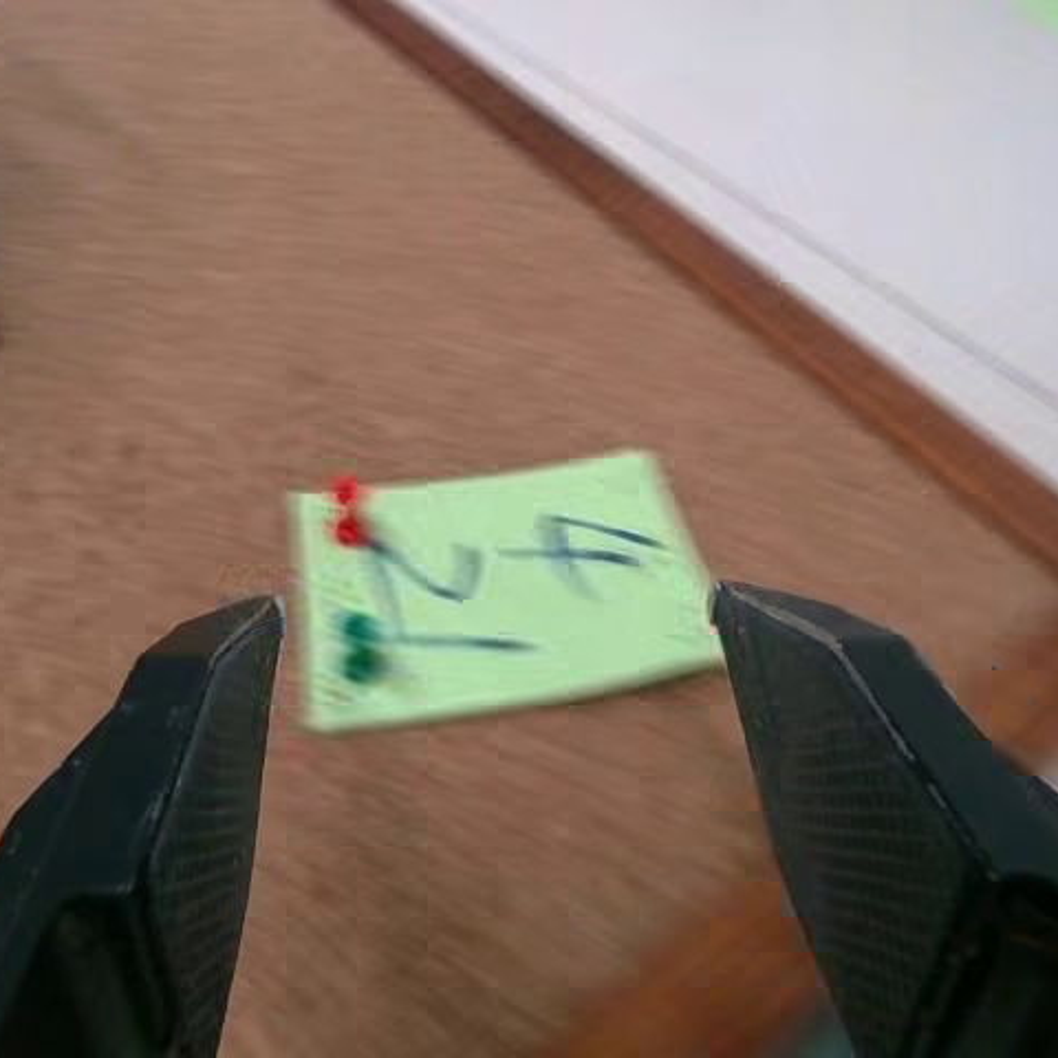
Guess the length of the green note seen at x=543, y=585. Tell me briefly. It measures roughly 8.1 cm.
Depth to the green note seen at x=543, y=585, please. Tell me briefly. Around 17.2 cm.
